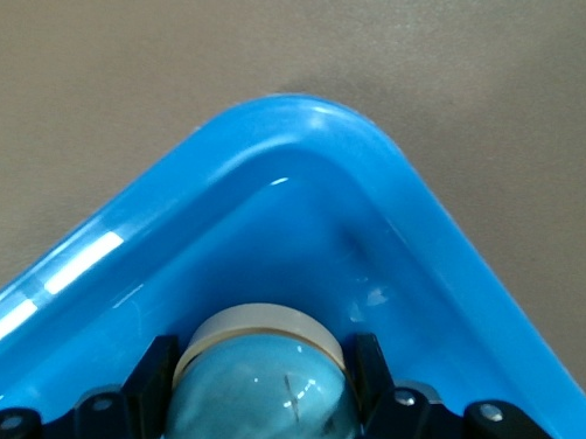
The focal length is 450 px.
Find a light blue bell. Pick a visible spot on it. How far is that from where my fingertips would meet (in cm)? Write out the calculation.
Where the fingertips would meet: at (264, 353), depth ≈ 16.4 cm
Light blue bell: at (263, 404), depth ≈ 11.8 cm
Forward = object depth - fingertip depth = 11.8 - 16.4 = -4.6 cm
Right of the fingertips ≈ 0.3 cm
Down from the fingertips ≈ -0.3 cm
Total distance = sqrt(forward^2 + right^2 + down^2) = sqrt((-4.6)^2 + 0.3^2 + (-0.3)^2) = 4.6 cm
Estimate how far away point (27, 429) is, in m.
0.101
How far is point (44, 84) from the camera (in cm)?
14.9
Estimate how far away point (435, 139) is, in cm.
15.0
